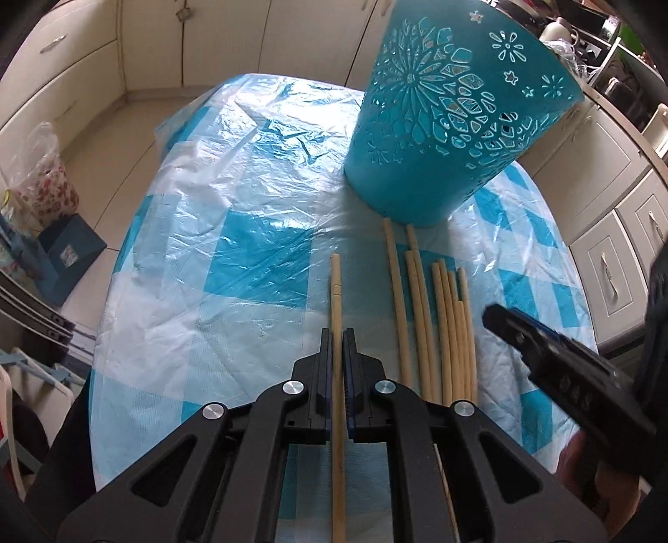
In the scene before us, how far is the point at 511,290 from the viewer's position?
193mm

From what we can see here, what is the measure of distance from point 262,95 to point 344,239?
0.195m

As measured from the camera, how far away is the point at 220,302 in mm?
123

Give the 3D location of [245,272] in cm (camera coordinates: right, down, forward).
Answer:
(-4.7, 0.1, 13.5)

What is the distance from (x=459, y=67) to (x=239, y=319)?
164 mm

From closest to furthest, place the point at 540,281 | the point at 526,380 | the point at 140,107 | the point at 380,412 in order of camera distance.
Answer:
the point at 380,412 < the point at 526,380 < the point at 540,281 < the point at 140,107

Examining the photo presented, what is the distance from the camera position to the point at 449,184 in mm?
143

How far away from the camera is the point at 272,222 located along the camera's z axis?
0.155 metres

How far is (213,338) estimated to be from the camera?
0.371 ft

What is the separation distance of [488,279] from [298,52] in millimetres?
1063

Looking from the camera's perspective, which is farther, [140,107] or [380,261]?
[140,107]

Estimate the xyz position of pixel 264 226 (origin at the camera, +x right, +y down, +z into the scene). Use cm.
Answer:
(-4.2, -2.8, 15.2)

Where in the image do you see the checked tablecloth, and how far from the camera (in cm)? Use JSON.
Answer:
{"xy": [234, 250], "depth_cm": 13.8}

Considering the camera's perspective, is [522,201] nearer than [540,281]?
No

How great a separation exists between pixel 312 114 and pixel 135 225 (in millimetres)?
195

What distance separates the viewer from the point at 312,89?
0.255 meters

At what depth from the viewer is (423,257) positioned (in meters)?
0.178

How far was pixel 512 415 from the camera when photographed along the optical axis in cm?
13.4
